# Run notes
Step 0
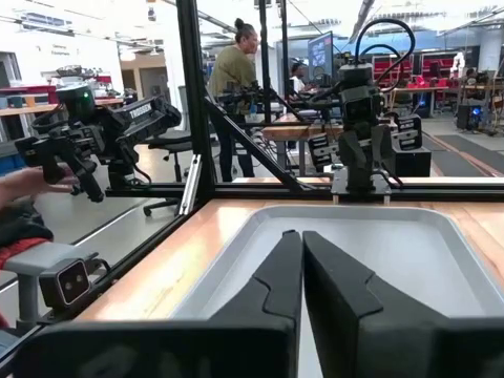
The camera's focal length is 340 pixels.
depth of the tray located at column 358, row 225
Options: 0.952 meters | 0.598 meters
0.598 meters
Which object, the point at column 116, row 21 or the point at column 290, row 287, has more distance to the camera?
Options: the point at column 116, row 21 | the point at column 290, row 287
the point at column 116, row 21
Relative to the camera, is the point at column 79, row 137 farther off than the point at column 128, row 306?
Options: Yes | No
Yes
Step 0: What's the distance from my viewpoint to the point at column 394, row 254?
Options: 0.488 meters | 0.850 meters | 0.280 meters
0.488 meters
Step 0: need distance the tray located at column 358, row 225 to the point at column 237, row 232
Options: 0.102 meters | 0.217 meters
0.217 meters
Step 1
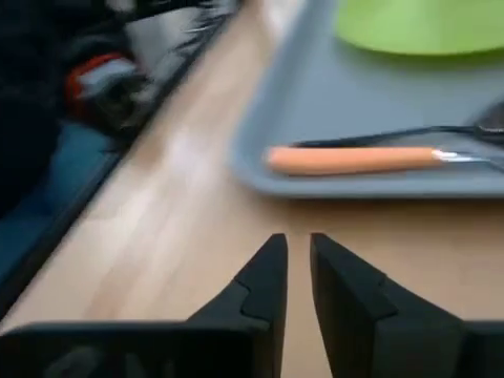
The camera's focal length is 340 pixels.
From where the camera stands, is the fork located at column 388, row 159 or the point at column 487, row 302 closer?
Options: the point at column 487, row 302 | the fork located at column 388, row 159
the point at column 487, row 302
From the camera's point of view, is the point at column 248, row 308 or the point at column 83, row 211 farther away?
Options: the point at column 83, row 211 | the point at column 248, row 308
the point at column 83, row 211
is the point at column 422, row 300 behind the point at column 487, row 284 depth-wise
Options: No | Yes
No
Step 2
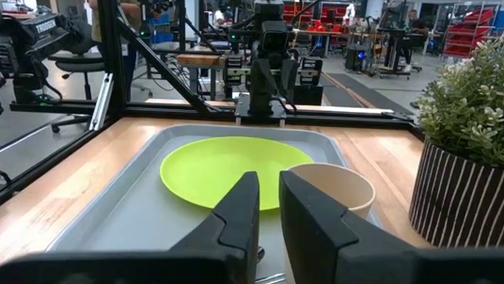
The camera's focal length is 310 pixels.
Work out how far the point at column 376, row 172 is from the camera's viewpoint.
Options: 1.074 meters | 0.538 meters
0.538 meters
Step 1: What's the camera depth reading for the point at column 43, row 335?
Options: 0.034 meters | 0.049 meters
0.034 meters
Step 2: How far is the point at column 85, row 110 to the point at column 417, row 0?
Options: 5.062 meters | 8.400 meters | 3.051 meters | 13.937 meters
5.062 meters
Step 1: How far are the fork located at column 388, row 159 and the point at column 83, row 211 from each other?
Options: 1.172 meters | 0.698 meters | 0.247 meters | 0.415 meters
0.247 meters
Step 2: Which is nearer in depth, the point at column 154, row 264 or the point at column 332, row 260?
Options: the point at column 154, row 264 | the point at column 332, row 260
the point at column 154, row 264
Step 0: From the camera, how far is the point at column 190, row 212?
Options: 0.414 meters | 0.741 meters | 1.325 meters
0.741 meters
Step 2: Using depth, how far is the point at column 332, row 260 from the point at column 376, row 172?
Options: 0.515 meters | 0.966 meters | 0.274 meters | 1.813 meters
0.515 meters
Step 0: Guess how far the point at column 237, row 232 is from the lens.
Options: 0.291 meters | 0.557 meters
0.557 meters
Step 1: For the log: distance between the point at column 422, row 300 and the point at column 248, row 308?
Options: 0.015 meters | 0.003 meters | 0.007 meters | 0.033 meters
0.033 meters
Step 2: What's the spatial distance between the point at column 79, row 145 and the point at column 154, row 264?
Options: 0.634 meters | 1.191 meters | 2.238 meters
0.634 meters
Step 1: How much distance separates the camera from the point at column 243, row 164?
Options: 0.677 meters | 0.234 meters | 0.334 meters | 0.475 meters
0.234 meters
